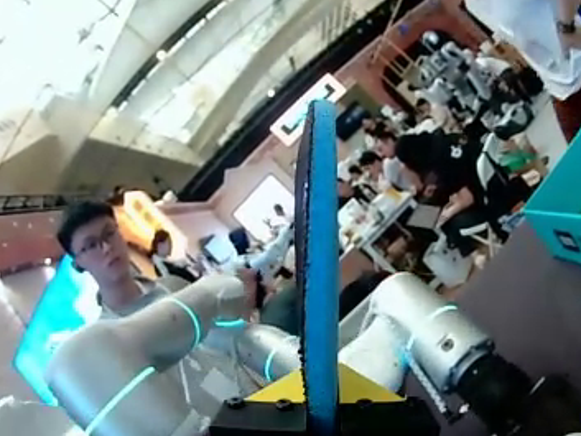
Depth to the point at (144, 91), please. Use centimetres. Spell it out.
five hundred thirty-eight centimetres
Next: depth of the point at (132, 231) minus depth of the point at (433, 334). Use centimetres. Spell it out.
four hundred twenty-nine centimetres
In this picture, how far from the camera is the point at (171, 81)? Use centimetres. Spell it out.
five hundred seventy-two centimetres
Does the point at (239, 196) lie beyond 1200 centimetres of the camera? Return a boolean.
false
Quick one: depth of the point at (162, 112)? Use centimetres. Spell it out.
six hundred nine centimetres
